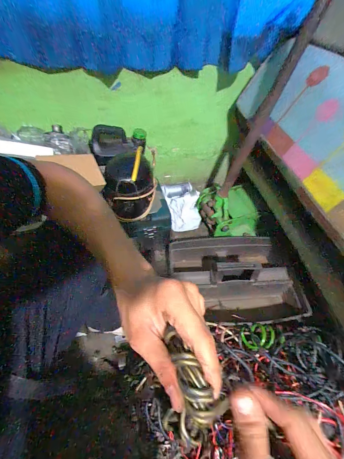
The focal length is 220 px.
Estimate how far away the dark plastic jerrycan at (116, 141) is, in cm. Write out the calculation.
Opposite edges: (90, 139), (145, 145)
Real size ≈ 19.3 cm
Size in pixels = √((145 − 90)² + (145 − 139)²) = 55 px
Depth = focal length × real size ÷ size in pixels = 220 × 19.3 ÷ 55 = 77.2 cm
